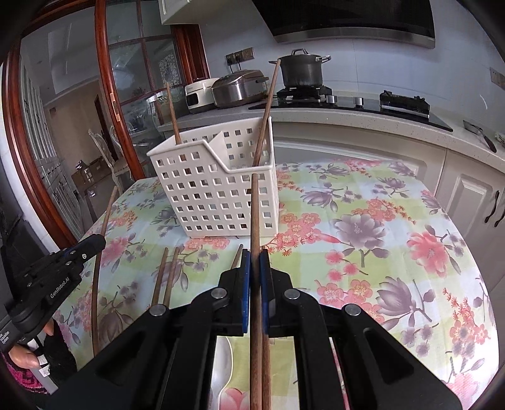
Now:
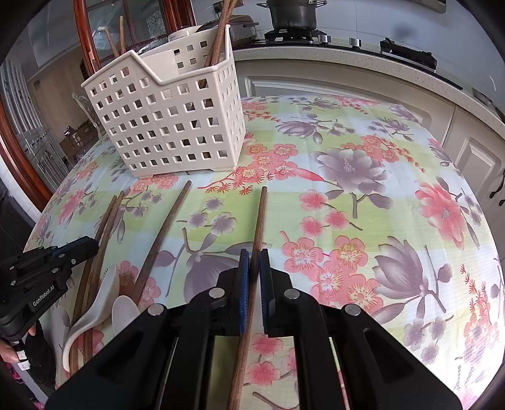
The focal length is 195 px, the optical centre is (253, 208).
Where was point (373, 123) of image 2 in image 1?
[376, 186]
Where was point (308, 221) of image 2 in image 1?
[332, 272]
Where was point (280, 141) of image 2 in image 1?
[306, 210]
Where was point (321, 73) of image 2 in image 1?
[330, 135]
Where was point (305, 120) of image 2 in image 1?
[323, 190]
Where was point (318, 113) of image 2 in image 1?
[332, 181]
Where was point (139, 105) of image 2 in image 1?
[205, 183]
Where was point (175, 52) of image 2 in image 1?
[225, 134]
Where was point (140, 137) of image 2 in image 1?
[201, 207]
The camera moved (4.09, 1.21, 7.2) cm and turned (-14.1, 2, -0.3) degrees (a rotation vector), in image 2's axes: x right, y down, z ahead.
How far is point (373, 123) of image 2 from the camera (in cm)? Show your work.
Same point in image 1: (376, 186)
Lens distortion: too large to triangulate
Estimated depth ~ 24.2 cm
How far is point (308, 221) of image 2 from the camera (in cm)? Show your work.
Same point in image 1: (332, 272)
Lens distortion: too large to triangulate
Estimated depth ~ 14.9 cm
